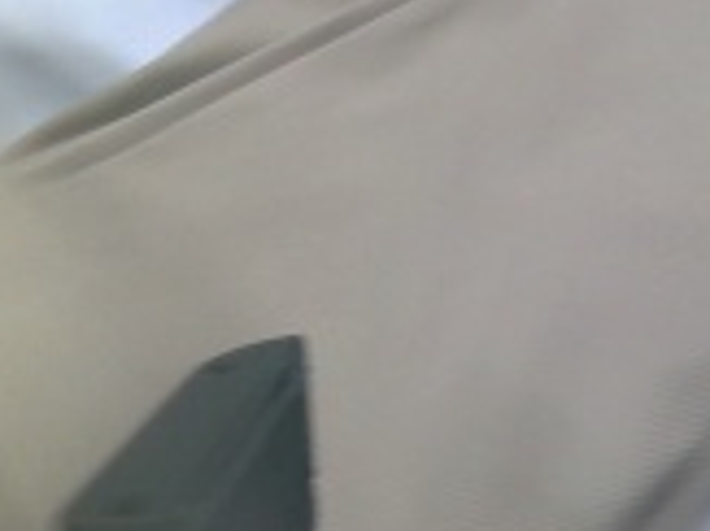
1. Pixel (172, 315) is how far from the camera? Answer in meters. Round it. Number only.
0.21
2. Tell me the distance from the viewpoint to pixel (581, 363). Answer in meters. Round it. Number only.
0.17
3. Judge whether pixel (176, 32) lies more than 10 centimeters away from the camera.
yes
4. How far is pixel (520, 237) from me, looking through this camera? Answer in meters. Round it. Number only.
0.20
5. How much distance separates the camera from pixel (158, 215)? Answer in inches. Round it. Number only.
9
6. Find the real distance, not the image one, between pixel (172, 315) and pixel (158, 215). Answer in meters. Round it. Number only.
0.03
